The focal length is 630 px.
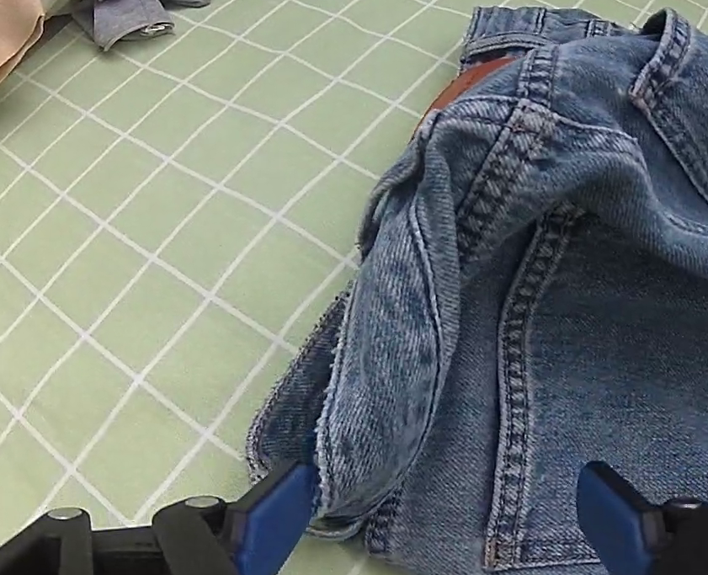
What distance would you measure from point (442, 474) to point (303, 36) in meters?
0.272

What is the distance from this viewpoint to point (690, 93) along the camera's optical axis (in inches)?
7.15

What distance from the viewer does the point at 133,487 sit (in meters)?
0.229

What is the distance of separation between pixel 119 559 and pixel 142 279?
0.207 m

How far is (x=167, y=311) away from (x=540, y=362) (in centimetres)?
15.9

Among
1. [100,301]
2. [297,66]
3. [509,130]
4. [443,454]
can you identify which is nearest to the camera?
[509,130]

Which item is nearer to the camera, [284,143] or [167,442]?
[167,442]

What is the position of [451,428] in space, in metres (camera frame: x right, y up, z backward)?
(0.033, -0.049, -0.213)

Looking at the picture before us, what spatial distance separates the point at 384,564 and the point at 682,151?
0.579 feet

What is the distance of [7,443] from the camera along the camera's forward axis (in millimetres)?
240

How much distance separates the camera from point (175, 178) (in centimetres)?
30.8

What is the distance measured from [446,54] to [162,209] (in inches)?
7.19

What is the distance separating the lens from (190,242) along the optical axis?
11.30 inches

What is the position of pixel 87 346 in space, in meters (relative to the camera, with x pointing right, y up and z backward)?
(-0.120, -0.025, -0.262)

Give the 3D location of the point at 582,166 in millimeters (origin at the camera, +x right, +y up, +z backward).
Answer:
(60, 33, -156)

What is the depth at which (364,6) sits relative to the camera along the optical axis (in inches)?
14.79

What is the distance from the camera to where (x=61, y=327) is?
268 mm

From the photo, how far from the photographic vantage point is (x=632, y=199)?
159 mm

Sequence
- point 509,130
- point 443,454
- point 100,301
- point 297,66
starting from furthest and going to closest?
point 297,66
point 100,301
point 443,454
point 509,130

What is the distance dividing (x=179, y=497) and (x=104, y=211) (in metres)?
0.152

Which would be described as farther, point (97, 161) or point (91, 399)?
point (97, 161)

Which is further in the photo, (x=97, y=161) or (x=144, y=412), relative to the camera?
(x=97, y=161)

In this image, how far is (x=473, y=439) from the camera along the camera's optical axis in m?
0.211
